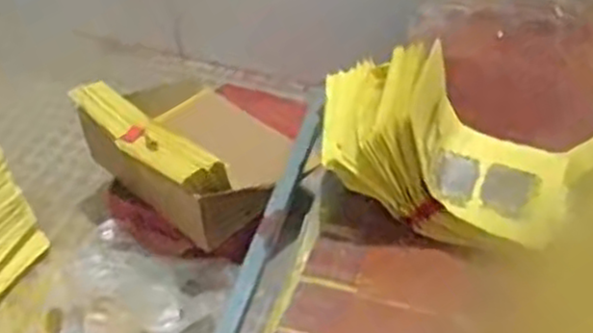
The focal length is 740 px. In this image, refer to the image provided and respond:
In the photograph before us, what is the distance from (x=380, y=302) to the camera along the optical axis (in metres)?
0.642

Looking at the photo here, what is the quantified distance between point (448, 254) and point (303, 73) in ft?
2.156

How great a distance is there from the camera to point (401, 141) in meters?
0.625

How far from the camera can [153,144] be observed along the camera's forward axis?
841mm

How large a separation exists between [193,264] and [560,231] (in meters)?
0.466

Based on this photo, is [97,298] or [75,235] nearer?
[97,298]

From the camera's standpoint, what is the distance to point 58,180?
1.087 m

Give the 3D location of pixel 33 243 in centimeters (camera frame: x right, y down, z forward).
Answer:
(-34.4, 10.1, 95.2)

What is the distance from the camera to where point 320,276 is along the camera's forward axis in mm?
657

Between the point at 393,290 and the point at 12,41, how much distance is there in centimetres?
101.0

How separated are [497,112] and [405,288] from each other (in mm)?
354

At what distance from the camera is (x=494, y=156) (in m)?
0.746

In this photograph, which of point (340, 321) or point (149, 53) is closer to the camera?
point (340, 321)

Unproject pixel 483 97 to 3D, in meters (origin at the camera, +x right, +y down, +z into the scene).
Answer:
(0.228, -0.085, 0.932)

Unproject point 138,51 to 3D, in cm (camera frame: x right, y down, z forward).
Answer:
(-28.7, -20.9, 132.2)

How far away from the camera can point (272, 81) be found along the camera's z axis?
1290 millimetres

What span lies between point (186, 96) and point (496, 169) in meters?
0.524

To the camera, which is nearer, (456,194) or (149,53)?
(456,194)

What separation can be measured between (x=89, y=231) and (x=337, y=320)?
48.9 cm

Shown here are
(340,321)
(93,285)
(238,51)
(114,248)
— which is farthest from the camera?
(238,51)

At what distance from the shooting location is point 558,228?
2.127 ft

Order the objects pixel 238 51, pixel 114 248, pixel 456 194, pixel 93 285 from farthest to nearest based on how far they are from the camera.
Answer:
pixel 238 51, pixel 114 248, pixel 93 285, pixel 456 194

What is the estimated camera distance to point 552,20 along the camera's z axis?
3.314ft
